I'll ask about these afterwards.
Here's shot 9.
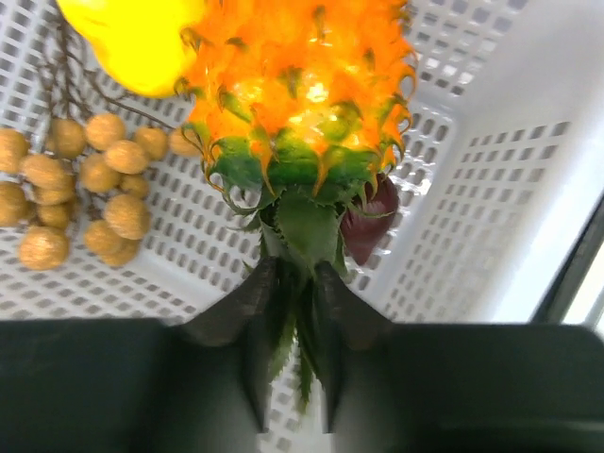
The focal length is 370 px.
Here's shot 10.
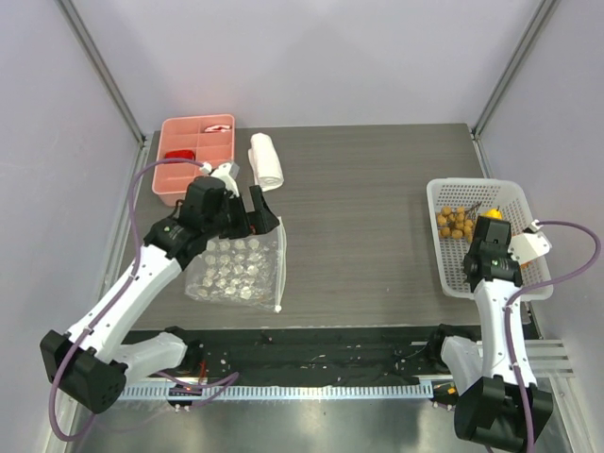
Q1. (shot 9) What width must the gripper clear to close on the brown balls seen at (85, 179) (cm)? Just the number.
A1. 2.2

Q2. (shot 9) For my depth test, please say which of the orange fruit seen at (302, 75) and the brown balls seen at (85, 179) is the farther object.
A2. brown balls

